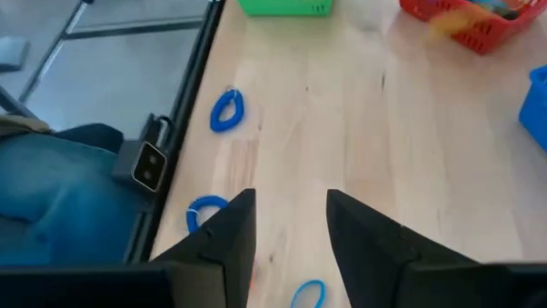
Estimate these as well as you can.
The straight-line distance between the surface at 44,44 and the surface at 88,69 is 568 millimetres.
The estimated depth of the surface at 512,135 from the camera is 287 millimetres.
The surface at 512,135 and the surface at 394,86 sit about 121 millimetres from each other.
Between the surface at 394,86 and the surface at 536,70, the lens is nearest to the surface at 536,70.
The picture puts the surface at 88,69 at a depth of 1811 millimetres.
